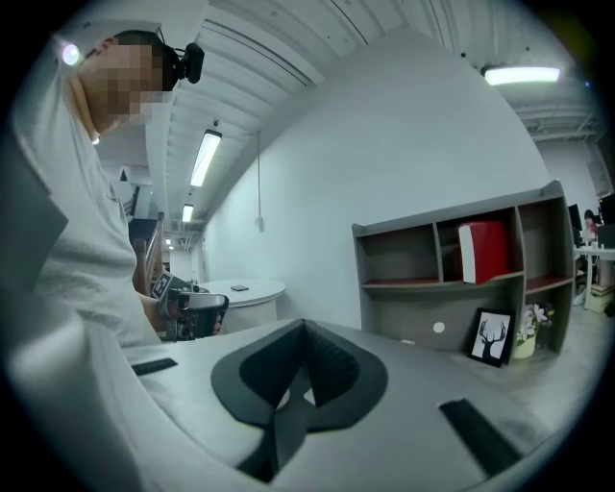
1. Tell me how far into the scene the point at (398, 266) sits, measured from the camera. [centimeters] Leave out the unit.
58
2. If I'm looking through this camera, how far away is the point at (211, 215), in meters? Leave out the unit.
3.01
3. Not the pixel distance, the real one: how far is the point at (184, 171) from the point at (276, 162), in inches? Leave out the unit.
79
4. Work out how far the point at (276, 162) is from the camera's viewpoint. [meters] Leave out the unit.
1.24
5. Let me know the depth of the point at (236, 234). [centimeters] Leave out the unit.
184
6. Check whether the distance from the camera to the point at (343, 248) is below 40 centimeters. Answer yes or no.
no
